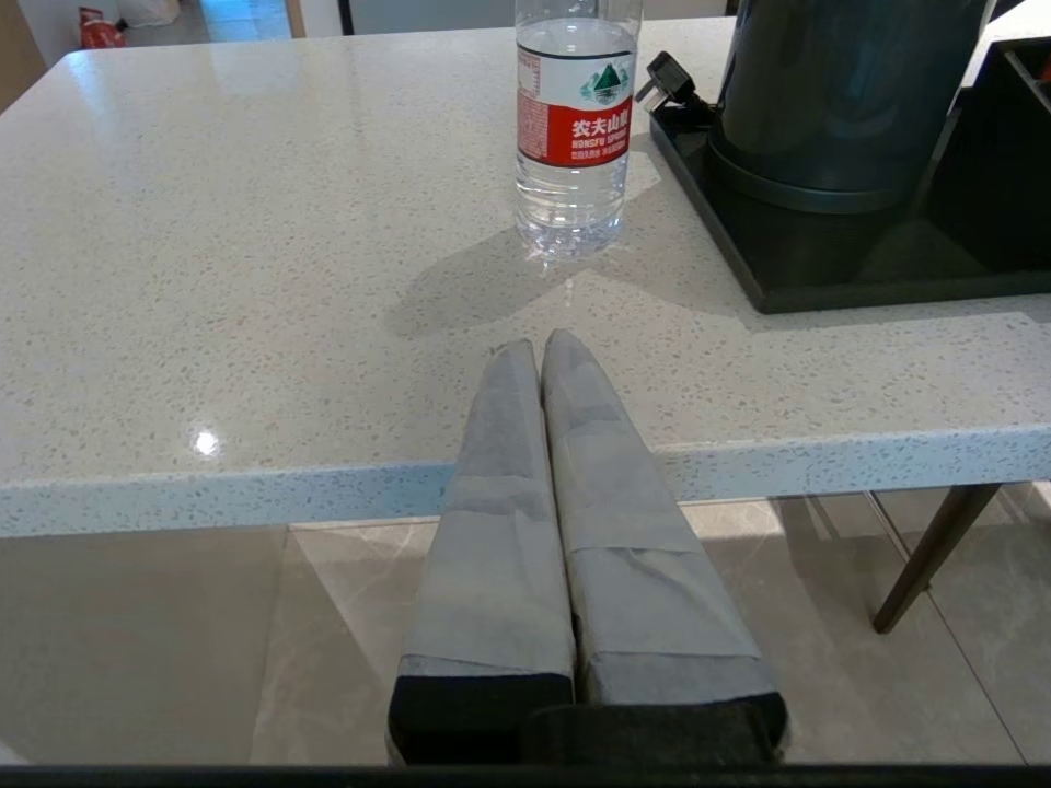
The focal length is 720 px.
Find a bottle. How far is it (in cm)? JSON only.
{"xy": [576, 34], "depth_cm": 34.8}
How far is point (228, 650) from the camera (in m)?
1.006
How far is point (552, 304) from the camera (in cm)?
40.4
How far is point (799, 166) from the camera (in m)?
0.442
